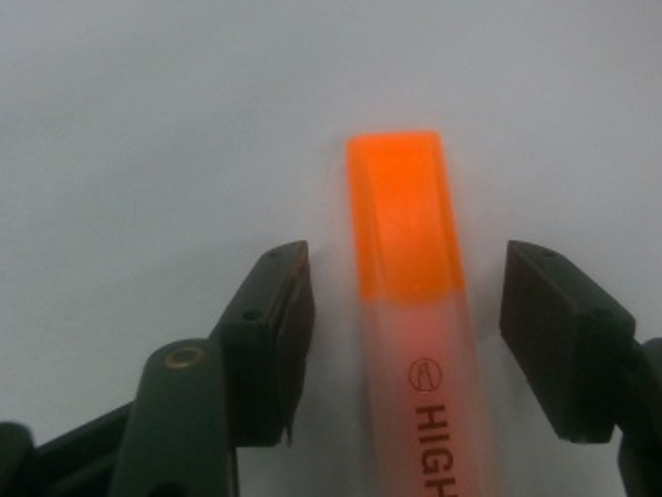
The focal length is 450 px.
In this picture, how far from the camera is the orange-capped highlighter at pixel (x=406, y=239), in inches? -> 3.9
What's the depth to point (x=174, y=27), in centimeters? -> 12.8
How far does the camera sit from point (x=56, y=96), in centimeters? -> 12.4
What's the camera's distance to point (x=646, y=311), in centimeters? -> 10.8
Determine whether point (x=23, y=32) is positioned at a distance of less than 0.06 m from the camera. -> No
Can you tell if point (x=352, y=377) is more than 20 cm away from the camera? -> No
